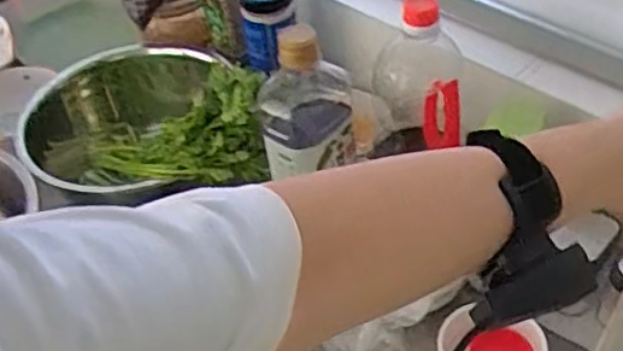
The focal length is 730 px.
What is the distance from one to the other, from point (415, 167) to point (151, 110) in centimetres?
74.9

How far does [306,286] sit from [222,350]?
0.245ft

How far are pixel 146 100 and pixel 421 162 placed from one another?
0.737m

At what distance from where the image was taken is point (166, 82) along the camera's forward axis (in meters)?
1.020

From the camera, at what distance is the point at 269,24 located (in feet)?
2.706

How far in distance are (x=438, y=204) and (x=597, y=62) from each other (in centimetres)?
42.4

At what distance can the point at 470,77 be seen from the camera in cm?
71.1

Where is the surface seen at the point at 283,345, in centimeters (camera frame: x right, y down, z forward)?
(-1.3, 8.2, 34.5)

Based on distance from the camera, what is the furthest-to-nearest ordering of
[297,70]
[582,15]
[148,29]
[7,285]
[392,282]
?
[148,29]
[582,15]
[297,70]
[392,282]
[7,285]

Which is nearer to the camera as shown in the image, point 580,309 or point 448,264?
point 448,264

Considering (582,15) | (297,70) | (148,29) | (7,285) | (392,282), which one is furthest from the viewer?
(148,29)

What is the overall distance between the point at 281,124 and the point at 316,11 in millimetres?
258

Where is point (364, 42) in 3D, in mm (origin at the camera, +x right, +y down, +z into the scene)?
(65, -159, 886)

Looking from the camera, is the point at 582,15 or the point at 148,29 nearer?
the point at 582,15

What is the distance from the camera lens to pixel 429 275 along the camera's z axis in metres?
0.379

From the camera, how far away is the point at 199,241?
0.912 ft

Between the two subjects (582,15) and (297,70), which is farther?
(582,15)

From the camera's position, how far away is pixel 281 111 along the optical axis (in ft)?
2.188

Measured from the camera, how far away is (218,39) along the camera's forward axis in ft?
2.975

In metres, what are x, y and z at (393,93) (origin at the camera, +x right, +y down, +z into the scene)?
(0.083, -0.081, 0.727)

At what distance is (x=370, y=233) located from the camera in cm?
35.8

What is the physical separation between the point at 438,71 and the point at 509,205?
0.343 meters

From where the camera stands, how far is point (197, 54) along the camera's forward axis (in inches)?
36.26
